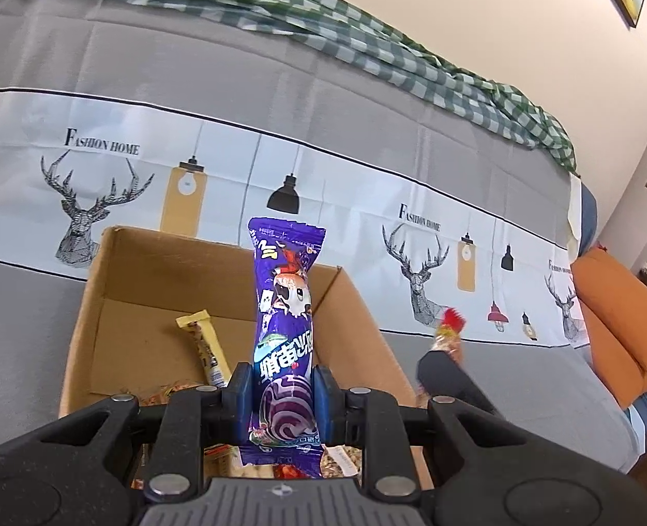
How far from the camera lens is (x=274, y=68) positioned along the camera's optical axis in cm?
58.5

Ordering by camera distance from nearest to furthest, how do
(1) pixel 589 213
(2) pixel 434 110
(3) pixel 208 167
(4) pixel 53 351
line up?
(4) pixel 53 351 → (3) pixel 208 167 → (2) pixel 434 110 → (1) pixel 589 213

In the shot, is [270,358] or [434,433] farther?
[270,358]

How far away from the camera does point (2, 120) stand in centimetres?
40.9

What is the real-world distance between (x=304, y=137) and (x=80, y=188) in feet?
1.252

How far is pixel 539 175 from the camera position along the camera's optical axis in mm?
978

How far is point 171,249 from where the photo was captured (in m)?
0.386

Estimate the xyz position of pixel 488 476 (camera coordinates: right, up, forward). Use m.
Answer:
(0.032, -0.039, 0.060)

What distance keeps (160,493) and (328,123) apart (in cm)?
67.2

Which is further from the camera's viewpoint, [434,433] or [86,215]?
[86,215]

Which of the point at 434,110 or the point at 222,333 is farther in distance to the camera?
the point at 434,110

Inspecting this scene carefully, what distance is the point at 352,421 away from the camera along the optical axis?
0.095m

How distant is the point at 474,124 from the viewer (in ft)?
2.672

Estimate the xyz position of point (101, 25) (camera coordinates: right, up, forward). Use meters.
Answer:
(-0.330, 0.377, 0.437)

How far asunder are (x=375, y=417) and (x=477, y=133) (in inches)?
35.01

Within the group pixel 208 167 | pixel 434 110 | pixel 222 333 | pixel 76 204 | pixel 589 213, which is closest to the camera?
pixel 222 333

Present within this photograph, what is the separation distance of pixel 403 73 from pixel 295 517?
77.4 cm

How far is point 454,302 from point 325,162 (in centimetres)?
40.5

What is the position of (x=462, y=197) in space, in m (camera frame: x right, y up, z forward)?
(0.320, 0.150, 0.836)

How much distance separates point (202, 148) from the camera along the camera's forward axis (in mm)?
582

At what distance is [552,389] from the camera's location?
0.716 meters

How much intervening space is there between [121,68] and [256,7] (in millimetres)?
238

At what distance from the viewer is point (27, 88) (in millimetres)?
415
